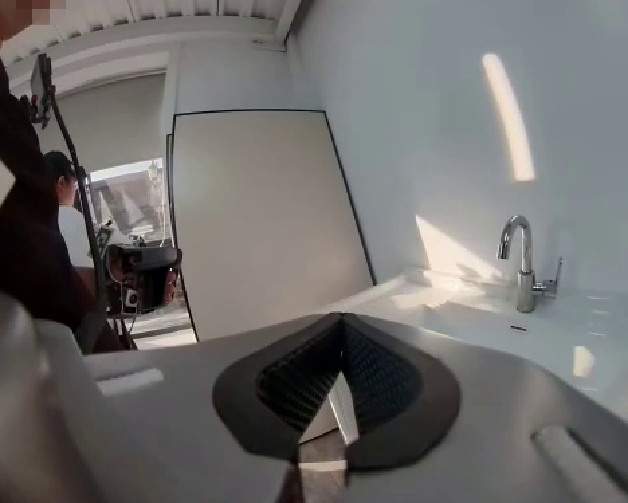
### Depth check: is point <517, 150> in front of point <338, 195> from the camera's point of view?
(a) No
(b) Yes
(b) Yes

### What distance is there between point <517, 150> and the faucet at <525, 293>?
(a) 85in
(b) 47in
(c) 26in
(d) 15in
(d) 15in

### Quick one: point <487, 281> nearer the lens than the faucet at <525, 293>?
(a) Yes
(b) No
(b) No

